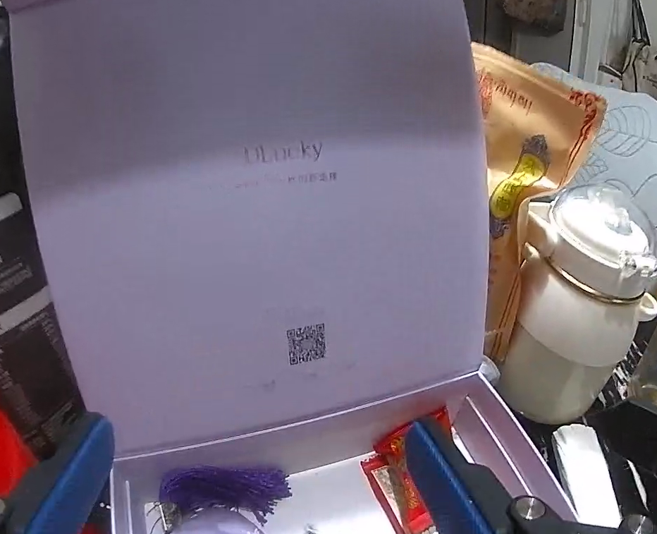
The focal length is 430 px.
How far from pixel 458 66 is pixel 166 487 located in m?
0.270

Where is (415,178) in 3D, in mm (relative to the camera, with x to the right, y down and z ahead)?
(43, -43, 206)

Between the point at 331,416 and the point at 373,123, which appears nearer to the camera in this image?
the point at 373,123

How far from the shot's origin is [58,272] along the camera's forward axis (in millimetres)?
158

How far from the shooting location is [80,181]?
15.4cm

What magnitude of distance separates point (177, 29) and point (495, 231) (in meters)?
0.193

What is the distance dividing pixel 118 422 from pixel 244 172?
0.436ft

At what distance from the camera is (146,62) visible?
0.153 metres

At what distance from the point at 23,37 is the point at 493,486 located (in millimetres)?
224

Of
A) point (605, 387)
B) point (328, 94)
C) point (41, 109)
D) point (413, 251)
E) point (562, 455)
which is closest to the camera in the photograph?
point (41, 109)

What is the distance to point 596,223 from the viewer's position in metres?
0.221

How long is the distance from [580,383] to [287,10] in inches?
10.80

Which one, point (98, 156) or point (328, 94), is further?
point (328, 94)

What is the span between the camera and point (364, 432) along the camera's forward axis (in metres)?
0.242

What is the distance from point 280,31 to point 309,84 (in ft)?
0.090

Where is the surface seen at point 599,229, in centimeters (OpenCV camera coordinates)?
(16.1, -2.5, 21.9)

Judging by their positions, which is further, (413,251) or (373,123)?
(413,251)

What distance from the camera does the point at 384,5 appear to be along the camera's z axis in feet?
0.597

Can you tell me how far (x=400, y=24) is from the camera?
0.612ft

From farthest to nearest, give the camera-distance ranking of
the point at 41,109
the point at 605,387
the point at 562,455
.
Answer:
the point at 605,387, the point at 562,455, the point at 41,109

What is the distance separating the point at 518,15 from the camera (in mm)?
1726

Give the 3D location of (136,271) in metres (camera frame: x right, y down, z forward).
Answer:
(-0.081, 0.001, 0.170)

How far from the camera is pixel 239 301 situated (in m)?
0.189
